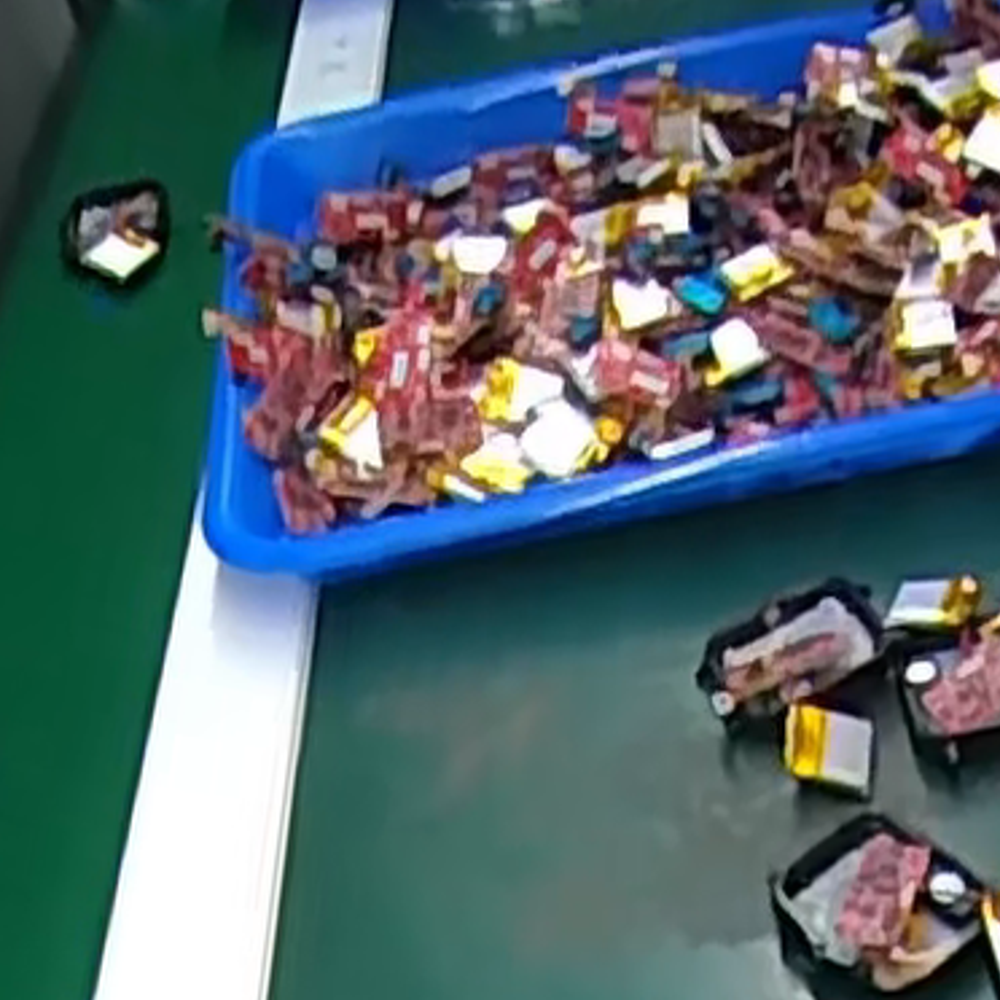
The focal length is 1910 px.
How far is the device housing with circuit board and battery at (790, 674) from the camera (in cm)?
48.2
